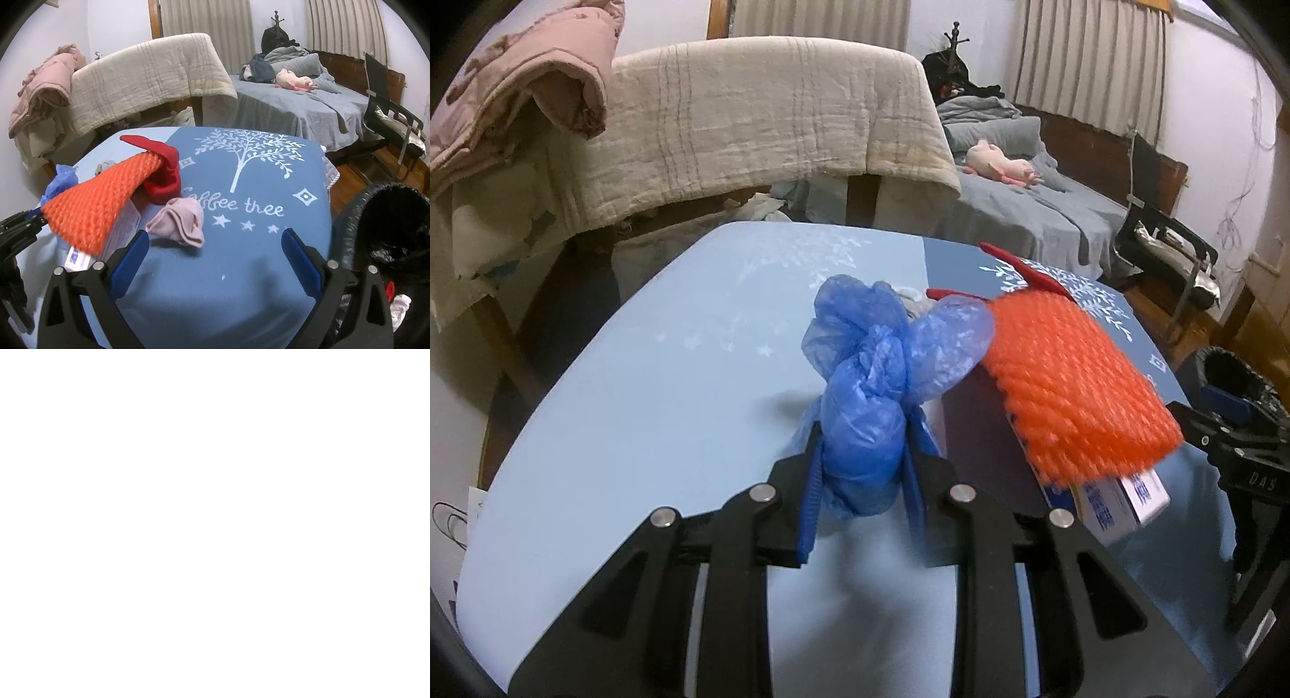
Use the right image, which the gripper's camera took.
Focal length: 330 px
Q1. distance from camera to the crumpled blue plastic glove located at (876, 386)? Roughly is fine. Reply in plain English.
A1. Its depth is about 10 cm.

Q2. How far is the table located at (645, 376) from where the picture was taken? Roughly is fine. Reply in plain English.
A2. Around 19 cm.

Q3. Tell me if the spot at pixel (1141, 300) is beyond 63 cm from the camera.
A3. yes

